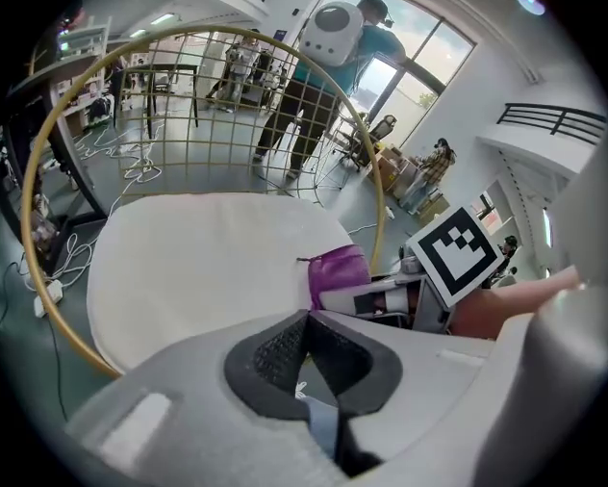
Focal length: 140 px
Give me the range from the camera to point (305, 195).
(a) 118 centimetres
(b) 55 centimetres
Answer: a
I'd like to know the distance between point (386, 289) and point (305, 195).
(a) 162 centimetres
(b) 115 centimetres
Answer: b
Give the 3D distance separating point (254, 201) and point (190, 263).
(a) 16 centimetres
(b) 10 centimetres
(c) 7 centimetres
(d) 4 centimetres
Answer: a
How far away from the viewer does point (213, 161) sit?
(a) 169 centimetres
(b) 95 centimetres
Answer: b
